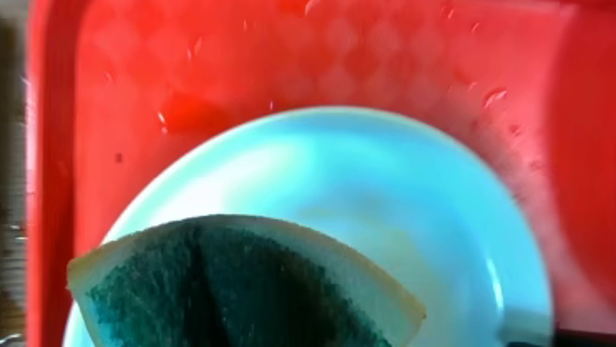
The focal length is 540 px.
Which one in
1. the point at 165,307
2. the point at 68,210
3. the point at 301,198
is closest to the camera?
the point at 165,307

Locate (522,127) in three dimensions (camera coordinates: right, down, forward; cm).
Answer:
(8.5, -1.8, 23.1)

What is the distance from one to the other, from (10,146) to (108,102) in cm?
3.6

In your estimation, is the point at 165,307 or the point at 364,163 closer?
the point at 165,307

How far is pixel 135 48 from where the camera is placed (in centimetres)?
17.9

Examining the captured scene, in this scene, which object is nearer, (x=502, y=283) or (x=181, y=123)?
(x=181, y=123)

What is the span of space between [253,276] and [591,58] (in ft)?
0.708

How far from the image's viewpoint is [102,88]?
17.6 cm

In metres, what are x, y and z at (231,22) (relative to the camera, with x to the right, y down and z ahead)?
(-0.027, -0.052, 0.189)

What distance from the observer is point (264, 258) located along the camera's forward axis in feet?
0.237

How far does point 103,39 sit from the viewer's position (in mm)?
175

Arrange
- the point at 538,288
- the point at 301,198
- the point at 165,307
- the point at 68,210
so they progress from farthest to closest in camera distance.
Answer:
the point at 538,288
the point at 301,198
the point at 68,210
the point at 165,307

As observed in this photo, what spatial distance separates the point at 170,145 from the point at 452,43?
0.114 metres

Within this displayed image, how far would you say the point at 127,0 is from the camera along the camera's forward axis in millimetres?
177

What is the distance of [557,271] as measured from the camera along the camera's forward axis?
0.243 metres

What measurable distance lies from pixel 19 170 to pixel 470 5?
0.578 feet

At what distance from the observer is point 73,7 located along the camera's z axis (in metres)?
0.167

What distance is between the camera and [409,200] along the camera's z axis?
21.0 centimetres

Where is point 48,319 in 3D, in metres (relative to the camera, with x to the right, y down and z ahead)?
(-0.086, 0.048, 0.167)

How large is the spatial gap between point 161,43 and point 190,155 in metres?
0.039

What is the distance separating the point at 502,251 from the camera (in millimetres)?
221

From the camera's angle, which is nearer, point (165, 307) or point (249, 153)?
point (165, 307)

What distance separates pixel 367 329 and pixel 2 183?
5.95 inches
